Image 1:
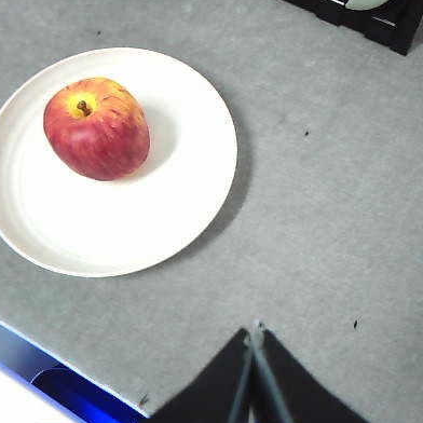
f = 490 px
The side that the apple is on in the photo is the left.
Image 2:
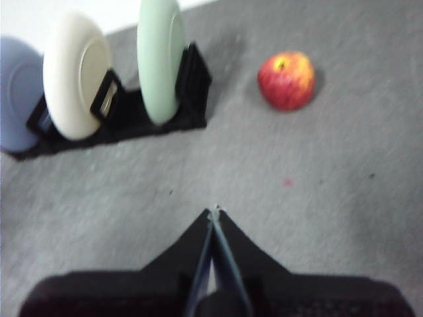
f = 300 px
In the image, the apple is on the right.
